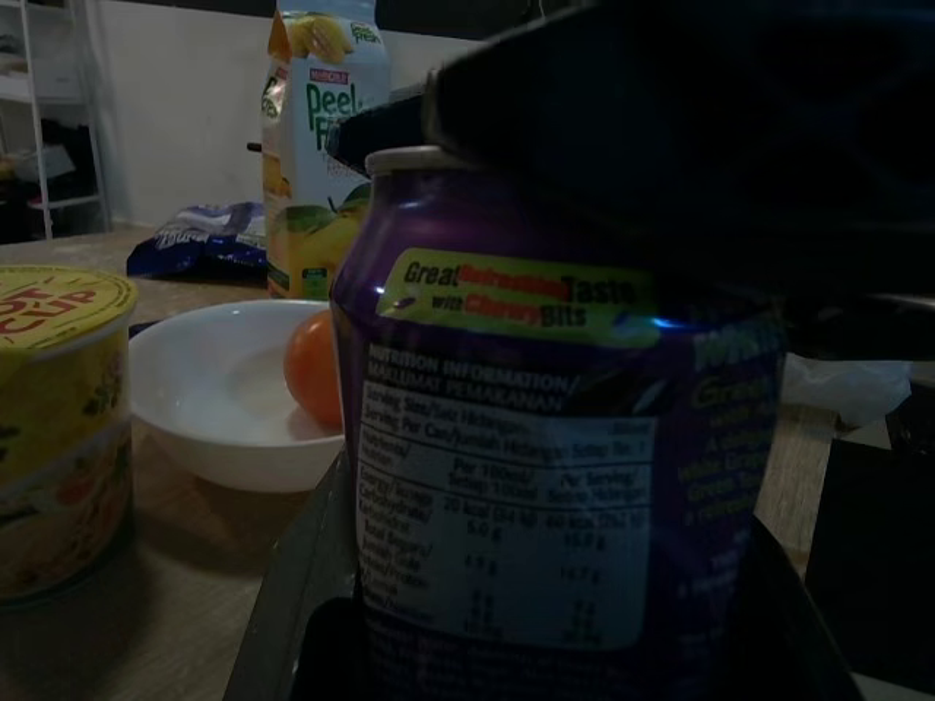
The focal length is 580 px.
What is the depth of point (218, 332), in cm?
34.2
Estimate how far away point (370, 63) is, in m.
0.419
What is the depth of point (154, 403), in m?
0.280
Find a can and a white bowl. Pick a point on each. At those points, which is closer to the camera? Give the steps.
Can: pixel (66, 485), depth: about 20.6 cm
White bowl: pixel (209, 393), depth: about 32.4 cm
Depths: 20.6 < 32.4
Closer to the camera: can
